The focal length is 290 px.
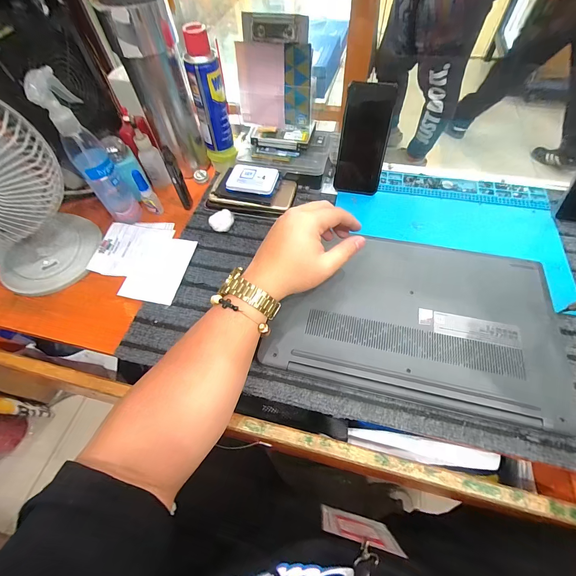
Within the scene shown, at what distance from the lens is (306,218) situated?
0.33 metres

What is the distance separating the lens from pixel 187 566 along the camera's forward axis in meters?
0.43

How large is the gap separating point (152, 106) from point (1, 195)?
0.26 m

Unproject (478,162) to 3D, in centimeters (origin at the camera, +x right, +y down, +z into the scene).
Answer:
(121.1, -79.8, 187.4)

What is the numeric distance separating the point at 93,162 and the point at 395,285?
0.48 meters

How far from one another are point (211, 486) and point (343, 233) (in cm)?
45.0

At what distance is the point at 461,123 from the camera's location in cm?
186.5

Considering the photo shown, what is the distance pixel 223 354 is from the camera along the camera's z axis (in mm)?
307

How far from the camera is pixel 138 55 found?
0.41m

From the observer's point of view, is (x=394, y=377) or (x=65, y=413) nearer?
(x=394, y=377)

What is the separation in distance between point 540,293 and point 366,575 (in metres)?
0.39

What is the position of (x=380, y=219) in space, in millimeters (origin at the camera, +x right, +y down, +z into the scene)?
(156, -115, 496)

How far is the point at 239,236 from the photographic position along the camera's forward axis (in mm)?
492

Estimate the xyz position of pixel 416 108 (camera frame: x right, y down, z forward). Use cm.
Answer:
(71.4, -100.2, 164.4)

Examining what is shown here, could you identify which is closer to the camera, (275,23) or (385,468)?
(385,468)

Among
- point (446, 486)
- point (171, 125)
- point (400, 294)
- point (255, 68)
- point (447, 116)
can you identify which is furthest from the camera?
point (447, 116)

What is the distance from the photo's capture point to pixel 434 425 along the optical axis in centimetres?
33.2

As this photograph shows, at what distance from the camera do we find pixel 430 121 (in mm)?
1434

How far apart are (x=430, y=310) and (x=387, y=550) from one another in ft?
0.92

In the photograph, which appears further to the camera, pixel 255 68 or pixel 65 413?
pixel 65 413

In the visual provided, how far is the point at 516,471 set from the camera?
37.7cm

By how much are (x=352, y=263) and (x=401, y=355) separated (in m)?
0.14

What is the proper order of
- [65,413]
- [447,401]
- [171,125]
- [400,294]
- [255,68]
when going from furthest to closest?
[65,413], [171,125], [255,68], [400,294], [447,401]
